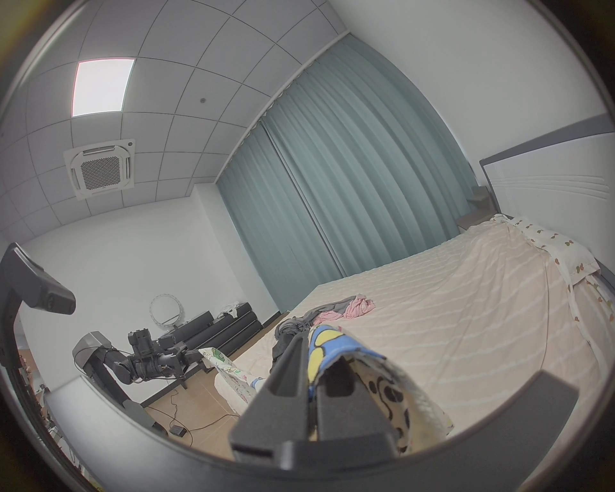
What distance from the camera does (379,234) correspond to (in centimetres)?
168.3

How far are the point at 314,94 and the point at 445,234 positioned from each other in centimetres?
213.2

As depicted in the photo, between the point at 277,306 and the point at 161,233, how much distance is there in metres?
2.494

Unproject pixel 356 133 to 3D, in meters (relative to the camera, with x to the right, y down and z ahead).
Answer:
(0.514, -1.168, 1.486)

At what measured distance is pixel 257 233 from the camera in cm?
270.1

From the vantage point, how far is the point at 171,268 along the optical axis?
222.3 cm

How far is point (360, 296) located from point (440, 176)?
1.356m

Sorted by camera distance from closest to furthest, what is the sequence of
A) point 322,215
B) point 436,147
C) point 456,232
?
point 436,147, point 456,232, point 322,215

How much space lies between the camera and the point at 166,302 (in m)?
1.978

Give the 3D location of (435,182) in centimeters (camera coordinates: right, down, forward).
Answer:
(121.0, -59.9, 126.4)

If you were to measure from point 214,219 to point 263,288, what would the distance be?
61.03 inches

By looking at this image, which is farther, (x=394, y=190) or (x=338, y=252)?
(x=338, y=252)

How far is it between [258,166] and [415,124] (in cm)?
210.5

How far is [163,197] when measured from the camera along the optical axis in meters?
2.384

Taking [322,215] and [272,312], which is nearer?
[322,215]

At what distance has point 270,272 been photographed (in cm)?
280.3

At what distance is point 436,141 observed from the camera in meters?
1.131

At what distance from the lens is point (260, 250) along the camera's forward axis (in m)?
2.774

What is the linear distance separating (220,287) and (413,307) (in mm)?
2922

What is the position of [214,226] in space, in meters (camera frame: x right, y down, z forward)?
(-1.661, -0.349, 2.697)

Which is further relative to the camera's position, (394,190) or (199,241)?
(199,241)

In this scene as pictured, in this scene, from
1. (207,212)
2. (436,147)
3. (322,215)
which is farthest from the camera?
(207,212)

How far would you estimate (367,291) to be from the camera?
1169mm
